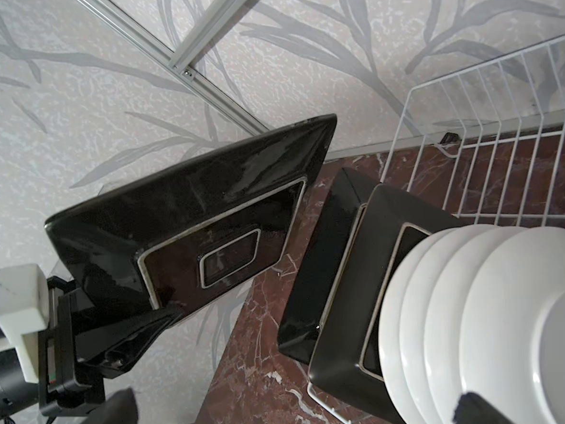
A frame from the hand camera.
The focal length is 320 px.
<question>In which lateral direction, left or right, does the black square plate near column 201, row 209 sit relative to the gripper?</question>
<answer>left</answer>
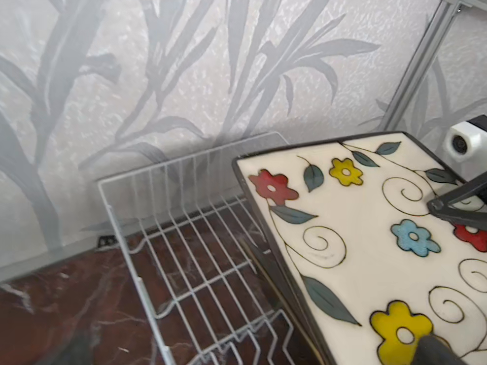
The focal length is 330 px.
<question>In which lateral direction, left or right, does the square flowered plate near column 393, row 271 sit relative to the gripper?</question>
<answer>right</answer>
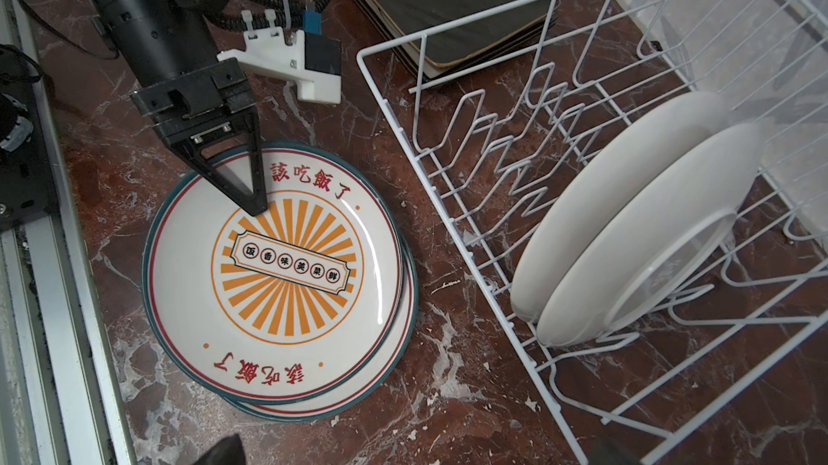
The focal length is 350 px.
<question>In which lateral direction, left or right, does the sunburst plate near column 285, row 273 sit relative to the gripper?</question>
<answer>left</answer>
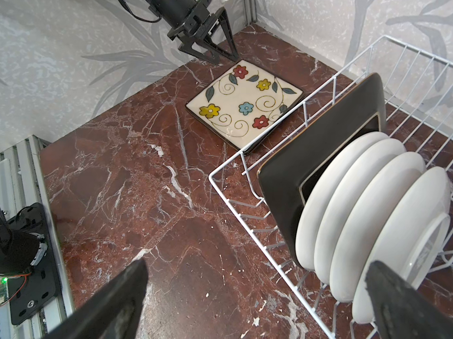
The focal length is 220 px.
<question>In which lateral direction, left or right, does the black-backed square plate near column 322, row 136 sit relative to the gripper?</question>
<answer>right</answer>
